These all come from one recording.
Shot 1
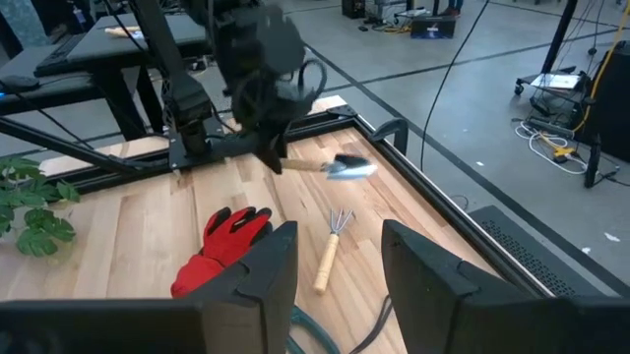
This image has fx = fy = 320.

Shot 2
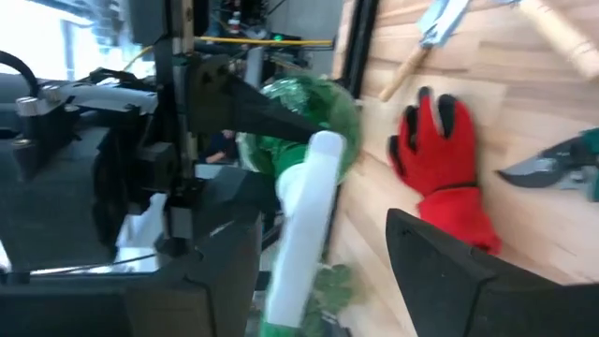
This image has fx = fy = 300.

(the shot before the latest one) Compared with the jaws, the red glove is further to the left in the image.
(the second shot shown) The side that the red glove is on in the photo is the right.
